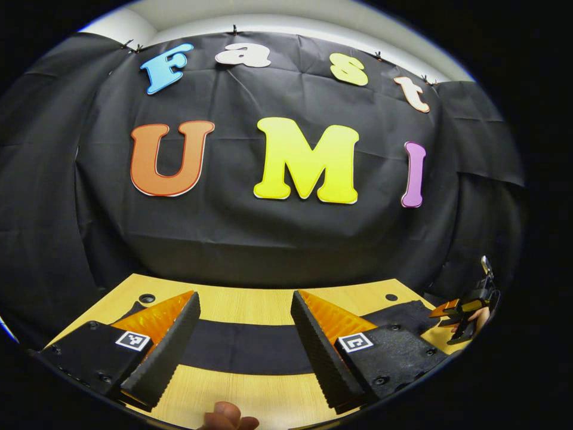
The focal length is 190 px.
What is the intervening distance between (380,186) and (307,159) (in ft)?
0.907

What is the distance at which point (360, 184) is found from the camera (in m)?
0.614

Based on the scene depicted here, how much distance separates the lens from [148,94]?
0.428m

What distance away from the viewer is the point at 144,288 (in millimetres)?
455

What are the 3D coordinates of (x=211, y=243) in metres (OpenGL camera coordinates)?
(-0.233, -0.104, -0.559)

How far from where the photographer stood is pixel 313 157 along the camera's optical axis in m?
0.578

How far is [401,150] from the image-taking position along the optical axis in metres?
0.605

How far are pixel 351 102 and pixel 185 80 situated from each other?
24.15 inches

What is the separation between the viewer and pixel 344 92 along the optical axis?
0.562 meters

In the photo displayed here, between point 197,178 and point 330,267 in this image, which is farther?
point 330,267

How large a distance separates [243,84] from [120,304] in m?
0.891

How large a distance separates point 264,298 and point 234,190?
40.8cm

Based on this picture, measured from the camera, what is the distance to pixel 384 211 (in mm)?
650

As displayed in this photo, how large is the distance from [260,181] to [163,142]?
14.11 inches

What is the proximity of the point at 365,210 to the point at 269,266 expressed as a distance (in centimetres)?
39.6

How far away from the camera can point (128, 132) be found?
44.4 cm

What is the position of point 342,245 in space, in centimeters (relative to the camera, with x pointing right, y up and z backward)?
(20.3, -12.2, -65.8)

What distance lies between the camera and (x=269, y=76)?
508mm

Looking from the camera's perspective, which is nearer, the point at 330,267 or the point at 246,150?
the point at 246,150

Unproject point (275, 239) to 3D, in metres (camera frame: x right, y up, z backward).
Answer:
(-0.034, -0.089, -0.602)
